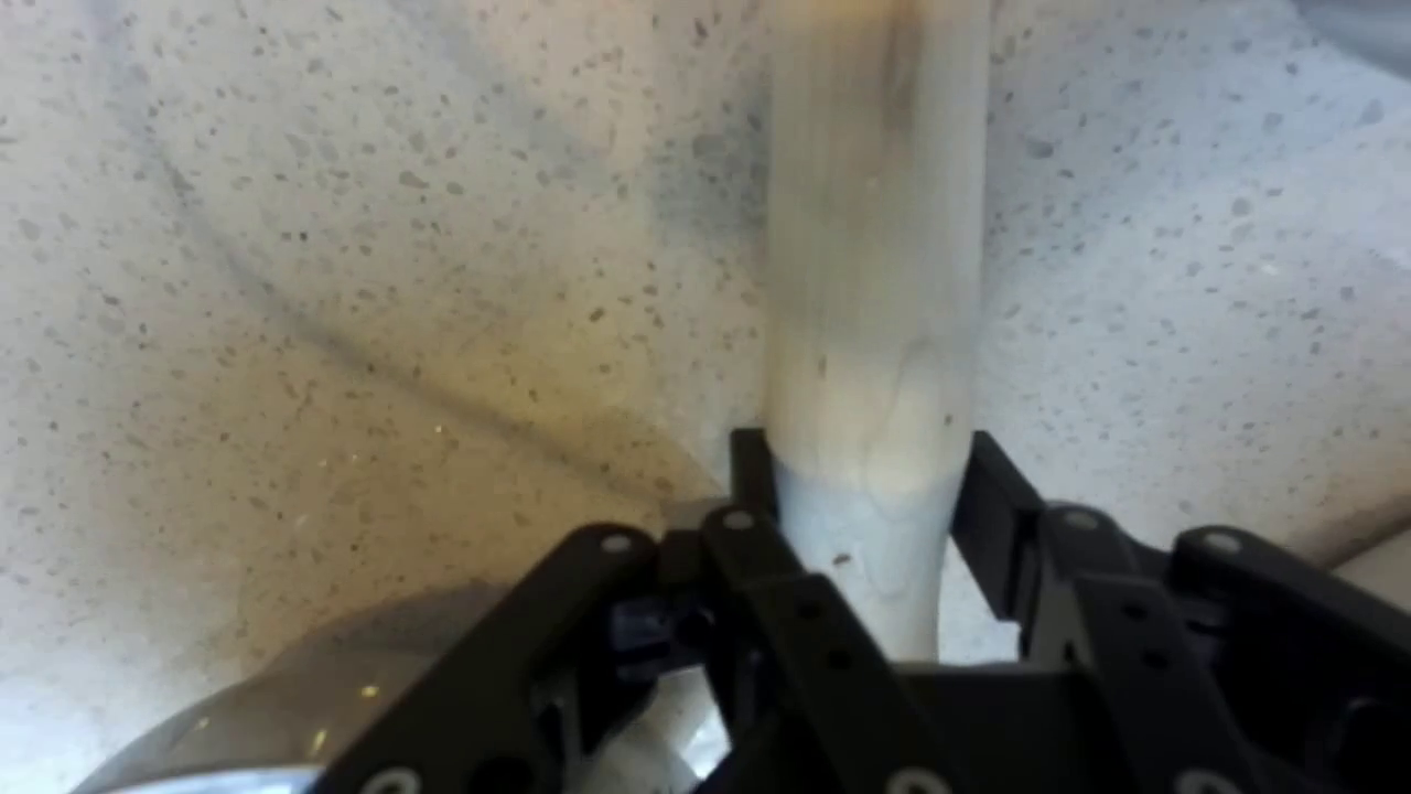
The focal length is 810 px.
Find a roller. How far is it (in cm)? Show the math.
Position in the image: (878, 244)
Endpoints: (767, 327), (977, 331)
Apparent size = √((977 − 767)² + (331 − 327)²) = 210 px
Actual size ≈ 3.8 cm
Distance from the camera = focal length × actual size ÷ apparent size = 810 × 3.8 ÷ 210 = 14.7 cm
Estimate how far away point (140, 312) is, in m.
0.177
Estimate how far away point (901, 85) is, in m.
0.131
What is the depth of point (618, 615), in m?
0.111
